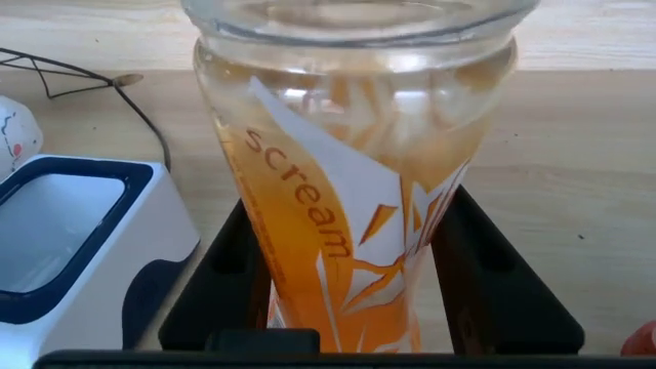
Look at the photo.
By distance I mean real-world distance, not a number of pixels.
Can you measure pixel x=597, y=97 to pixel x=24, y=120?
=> 21.1 inches.
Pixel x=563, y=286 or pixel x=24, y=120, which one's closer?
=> Pixel x=563, y=286.
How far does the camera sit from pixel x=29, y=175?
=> 7.2 inches.
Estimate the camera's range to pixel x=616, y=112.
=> 12.2 inches.
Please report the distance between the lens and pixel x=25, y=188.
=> 7.0 inches.
